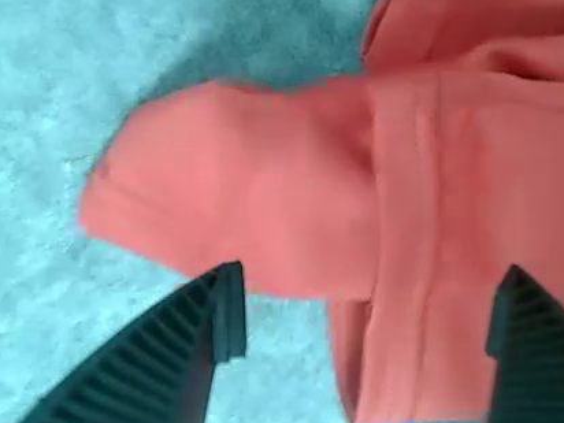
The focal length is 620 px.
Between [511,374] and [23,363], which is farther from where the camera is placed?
[23,363]

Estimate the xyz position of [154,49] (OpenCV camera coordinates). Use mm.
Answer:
(-34, -43, 161)

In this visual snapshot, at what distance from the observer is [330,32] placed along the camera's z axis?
0.529 feet

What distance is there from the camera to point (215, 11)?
15.6cm

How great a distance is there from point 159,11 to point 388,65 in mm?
61

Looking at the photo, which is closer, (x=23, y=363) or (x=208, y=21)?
(x=208, y=21)

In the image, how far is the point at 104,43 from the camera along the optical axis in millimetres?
160

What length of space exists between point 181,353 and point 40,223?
10.7 centimetres

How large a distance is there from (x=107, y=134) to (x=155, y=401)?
100 millimetres

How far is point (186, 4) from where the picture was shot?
0.154 m

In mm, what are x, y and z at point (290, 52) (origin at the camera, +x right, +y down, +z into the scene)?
(2, -42, 164)

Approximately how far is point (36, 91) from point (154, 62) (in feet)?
0.110

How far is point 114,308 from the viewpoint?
211mm

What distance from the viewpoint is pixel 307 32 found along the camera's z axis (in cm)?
16.1

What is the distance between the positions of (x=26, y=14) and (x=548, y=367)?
5.52 inches

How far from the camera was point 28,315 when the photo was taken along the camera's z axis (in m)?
0.212

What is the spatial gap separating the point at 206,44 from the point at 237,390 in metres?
0.121

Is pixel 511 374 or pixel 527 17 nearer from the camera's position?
pixel 511 374

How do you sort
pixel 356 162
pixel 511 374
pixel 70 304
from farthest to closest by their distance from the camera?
1. pixel 70 304
2. pixel 356 162
3. pixel 511 374

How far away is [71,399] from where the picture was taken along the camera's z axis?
0.092 meters

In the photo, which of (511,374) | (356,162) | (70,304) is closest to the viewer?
(511,374)

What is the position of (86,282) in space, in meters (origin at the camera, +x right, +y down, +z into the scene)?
(-0.064, 0.023, 0.205)

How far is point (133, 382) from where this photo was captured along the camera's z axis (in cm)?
9.6
